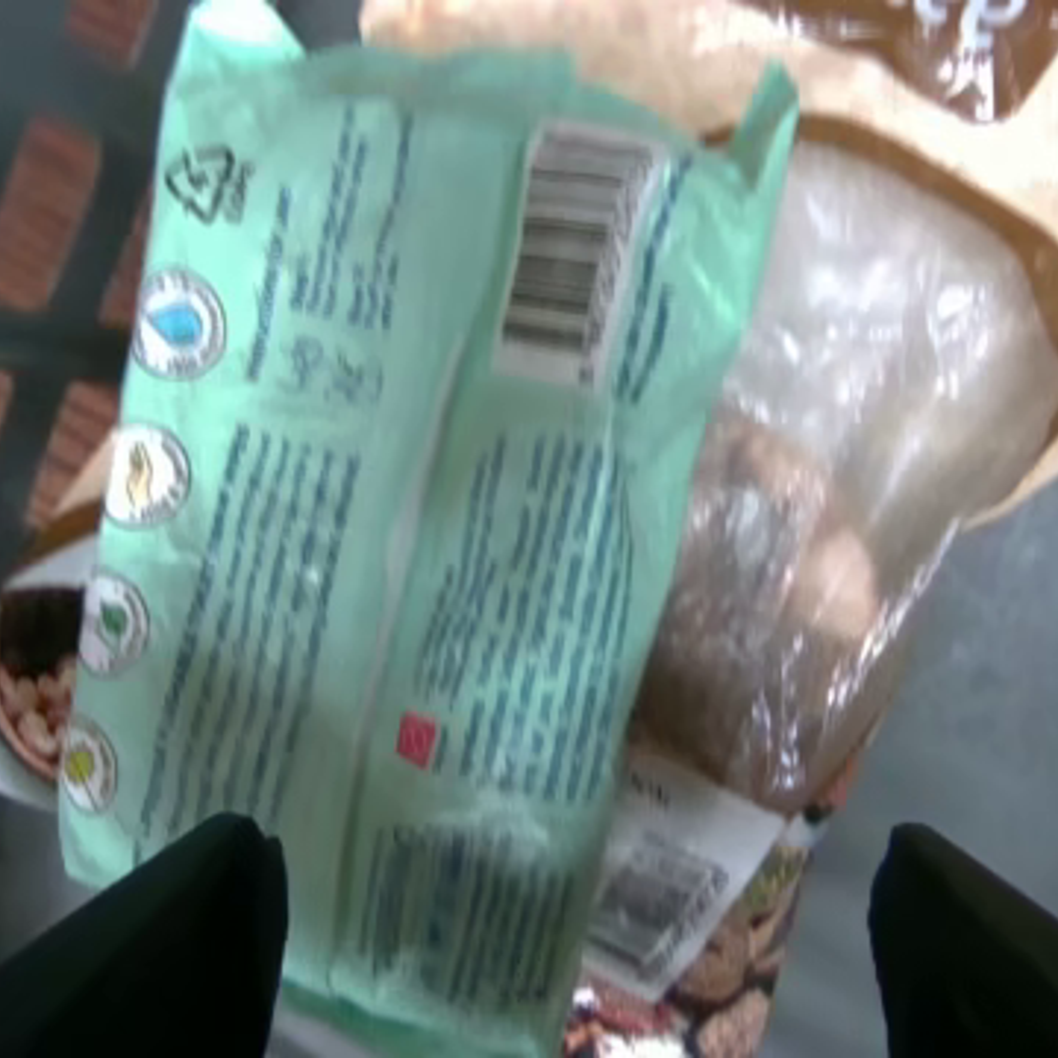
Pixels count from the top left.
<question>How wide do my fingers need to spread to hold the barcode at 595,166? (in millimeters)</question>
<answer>12</answer>
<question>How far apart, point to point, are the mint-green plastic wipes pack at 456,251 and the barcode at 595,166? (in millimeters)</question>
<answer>18</answer>
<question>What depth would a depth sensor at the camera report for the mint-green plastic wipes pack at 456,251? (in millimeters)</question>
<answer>105</answer>
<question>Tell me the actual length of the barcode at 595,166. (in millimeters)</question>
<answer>27</answer>
